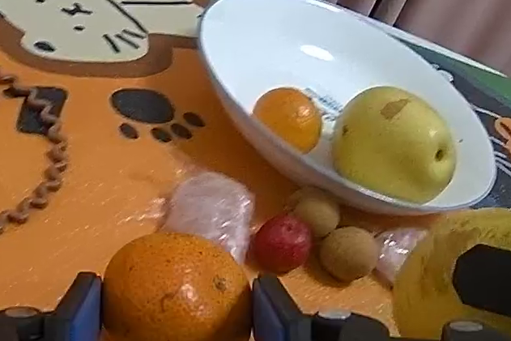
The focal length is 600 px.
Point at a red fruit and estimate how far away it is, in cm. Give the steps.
Location: (283, 241)
Endpoints: (260, 267), (304, 222)
Apparent size = √((304 - 260)² + (267 - 222)²) = 63 px
Physical size ≈ 2.9 cm
Depth = focal length × physical size / apparent size = 600 × 2.9 / 63 = 27.6 cm
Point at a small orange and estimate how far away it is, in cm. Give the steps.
Location: (283, 110)
Endpoints: (264, 93), (320, 137)
Apparent size = √((320 - 264)² + (137 - 93)²) = 71 px
Physical size ≈ 3.7 cm
Depth = focal length × physical size / apparent size = 600 × 3.7 / 71 = 31.3 cm
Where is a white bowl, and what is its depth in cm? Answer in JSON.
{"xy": [260, 40], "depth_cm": 39.7}
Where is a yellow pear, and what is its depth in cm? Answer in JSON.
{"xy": [427, 304], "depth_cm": 17.9}
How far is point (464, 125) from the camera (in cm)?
38.5
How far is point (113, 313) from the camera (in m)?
0.134
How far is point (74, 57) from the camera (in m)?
0.354
